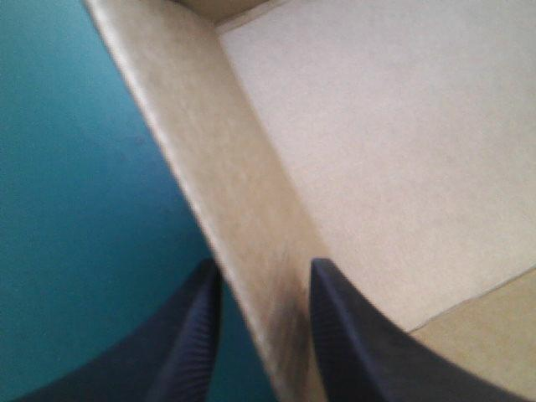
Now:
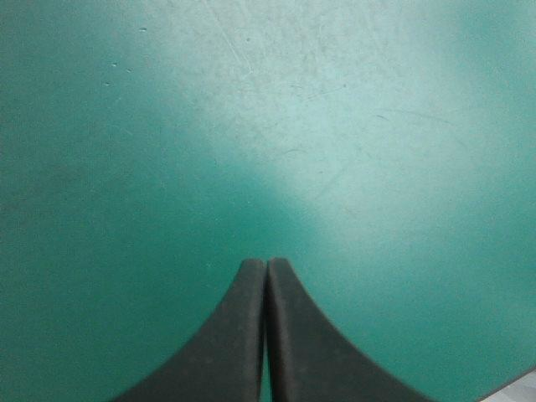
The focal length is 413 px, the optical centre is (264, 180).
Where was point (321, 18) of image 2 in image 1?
out of view
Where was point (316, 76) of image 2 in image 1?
out of view
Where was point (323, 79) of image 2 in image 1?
out of view
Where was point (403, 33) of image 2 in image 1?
out of view
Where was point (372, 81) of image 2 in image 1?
out of view
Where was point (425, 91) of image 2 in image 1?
out of view
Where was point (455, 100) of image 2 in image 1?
out of view
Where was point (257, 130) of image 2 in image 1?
out of view
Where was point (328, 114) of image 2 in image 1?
out of view
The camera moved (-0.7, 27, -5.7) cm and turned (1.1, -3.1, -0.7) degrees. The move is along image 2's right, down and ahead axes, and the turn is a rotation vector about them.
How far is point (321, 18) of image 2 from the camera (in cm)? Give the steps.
In image 1: out of view, so can't triangulate
Depth by eye ≈ 27.0 cm
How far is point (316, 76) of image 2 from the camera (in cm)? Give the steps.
In image 1: out of view, so can't triangulate
Depth by eye ≈ 27.0 cm
